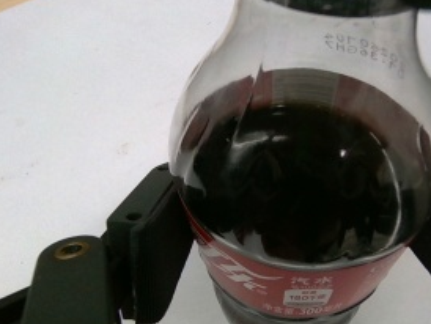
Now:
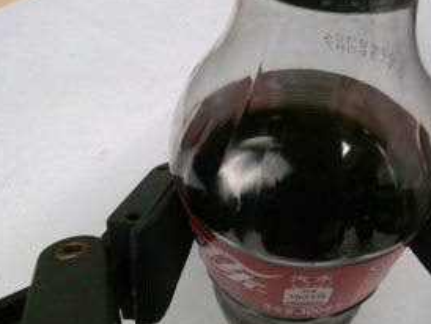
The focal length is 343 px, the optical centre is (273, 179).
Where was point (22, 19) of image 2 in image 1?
[49, 12]
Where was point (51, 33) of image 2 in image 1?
[76, 27]
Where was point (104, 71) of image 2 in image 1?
[127, 66]
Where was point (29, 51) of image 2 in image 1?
[54, 43]
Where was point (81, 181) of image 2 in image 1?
[102, 173]
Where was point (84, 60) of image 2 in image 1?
[107, 54]
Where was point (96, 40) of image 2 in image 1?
[120, 34]
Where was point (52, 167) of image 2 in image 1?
[75, 158]
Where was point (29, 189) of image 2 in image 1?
[51, 178]
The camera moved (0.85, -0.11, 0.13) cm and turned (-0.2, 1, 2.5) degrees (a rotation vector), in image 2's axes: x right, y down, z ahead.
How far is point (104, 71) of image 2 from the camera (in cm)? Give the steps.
Match in image 1: (127, 66)
Lens distortion: small
Corrected for the turn = (127, 66) rotated by (0.2, -1, -2.5) degrees = (115, 70)
Disparity in x = 115 - 104 = 11 px
Pixels from centre = 115 - 273 = -158 px
Depth = (focal length * move right - pixels from centre * move ahead) / disparity = (343 * 0.85 - (-158) * 0.13) / 11 = (291.55 - (-20.54)) / 11 = 312.09 / 11 = 28.4 cm
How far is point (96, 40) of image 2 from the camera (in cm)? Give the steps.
Match in image 1: (120, 34)
Lens distortion: small
Corrected for the turn = (120, 34) rotated by (0.2, -1, -2.5) degrees = (106, 38)
Disparity in x = 106 - 96 = 10 px
Pixels from centre = 106 - 273 = -167 px
Depth = (focal length * move right - pixels from centre * move ahead) / disparity = (343 * 0.85 - (-167) * 0.13) / 10 = (291.55 - (-21.71)) / 10 = 313.26 / 10 = 31.3 cm
